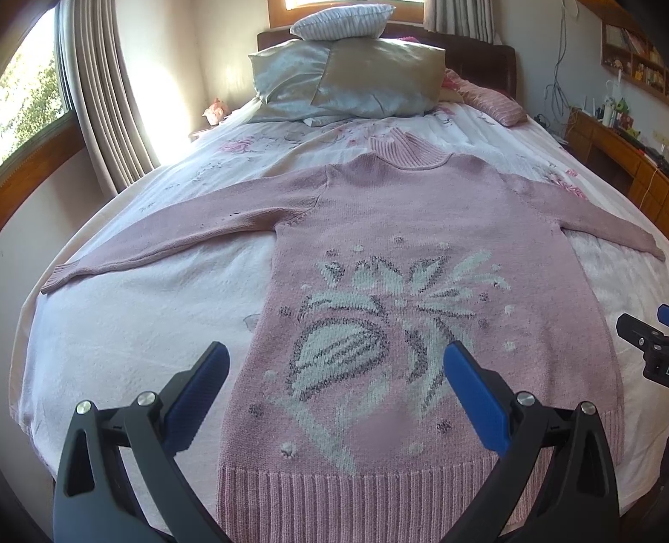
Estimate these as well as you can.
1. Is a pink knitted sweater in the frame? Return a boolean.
true
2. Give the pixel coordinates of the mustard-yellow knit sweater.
not in the image
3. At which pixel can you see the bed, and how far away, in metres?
(122, 326), 0.214 m
